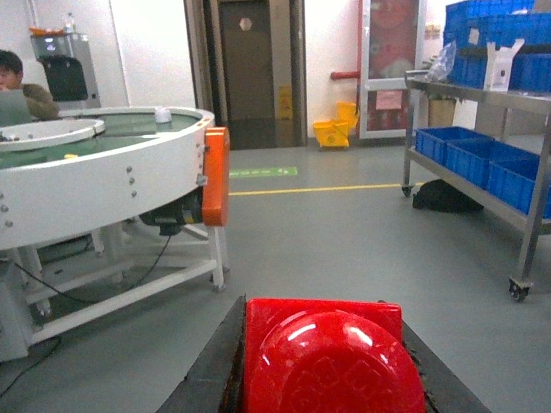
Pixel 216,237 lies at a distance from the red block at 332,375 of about 1.95m.
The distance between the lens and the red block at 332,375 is 0.06m.
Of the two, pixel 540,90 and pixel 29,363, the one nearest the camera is pixel 29,363.
